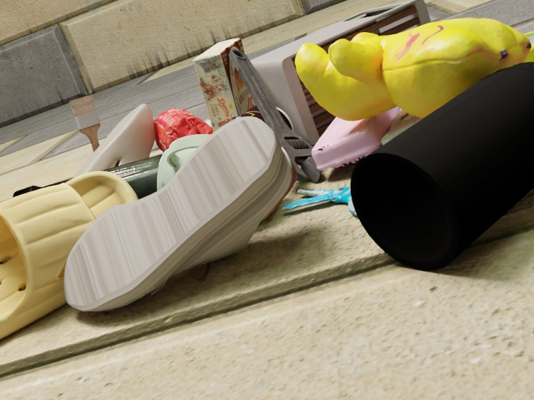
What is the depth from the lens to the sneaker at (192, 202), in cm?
56.7
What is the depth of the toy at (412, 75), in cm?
59.8
